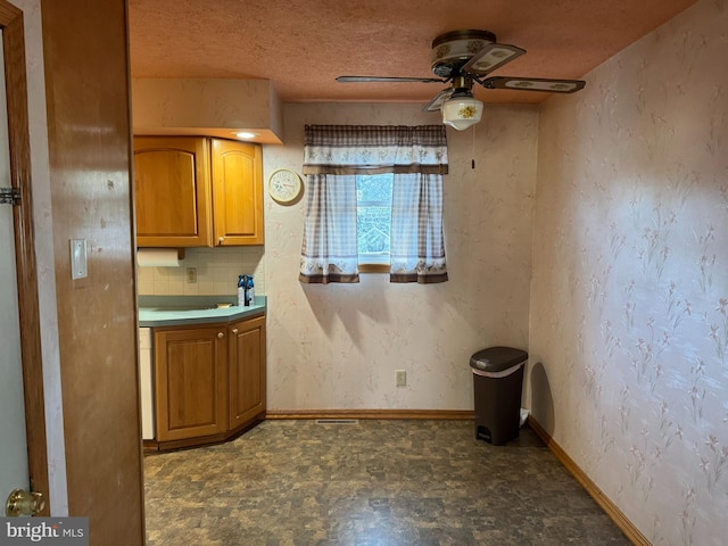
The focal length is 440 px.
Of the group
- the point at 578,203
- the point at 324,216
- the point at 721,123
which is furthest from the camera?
the point at 324,216

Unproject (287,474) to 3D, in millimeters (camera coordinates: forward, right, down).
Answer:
(2713, -469, 1233)

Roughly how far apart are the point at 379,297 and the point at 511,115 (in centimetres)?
170

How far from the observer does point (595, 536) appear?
2164 mm

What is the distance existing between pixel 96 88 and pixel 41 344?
0.81 meters

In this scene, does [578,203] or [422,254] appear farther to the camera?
[422,254]

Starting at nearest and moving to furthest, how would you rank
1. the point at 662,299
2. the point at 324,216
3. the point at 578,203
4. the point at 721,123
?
the point at 721,123
the point at 662,299
the point at 578,203
the point at 324,216

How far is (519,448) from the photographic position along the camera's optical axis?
3.05 meters

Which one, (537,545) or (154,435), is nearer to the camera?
(537,545)

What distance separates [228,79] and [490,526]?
9.60 feet

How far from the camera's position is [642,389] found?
2.09 m

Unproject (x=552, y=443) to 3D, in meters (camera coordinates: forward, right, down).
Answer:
(3.03, 1.28, 1.16)

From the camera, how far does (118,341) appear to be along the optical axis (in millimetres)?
1533

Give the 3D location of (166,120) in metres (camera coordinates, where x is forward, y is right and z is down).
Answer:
(2.75, -1.22, -0.95)

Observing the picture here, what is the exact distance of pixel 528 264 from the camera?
3.47 meters

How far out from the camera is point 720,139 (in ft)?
5.40

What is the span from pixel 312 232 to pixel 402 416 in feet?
5.30

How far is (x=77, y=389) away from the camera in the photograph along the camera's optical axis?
4.19ft

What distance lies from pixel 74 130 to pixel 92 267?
0.40 meters

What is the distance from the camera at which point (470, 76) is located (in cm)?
200

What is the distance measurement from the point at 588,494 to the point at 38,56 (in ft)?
10.1

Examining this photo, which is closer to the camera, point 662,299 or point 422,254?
point 662,299

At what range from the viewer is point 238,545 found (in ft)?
6.89
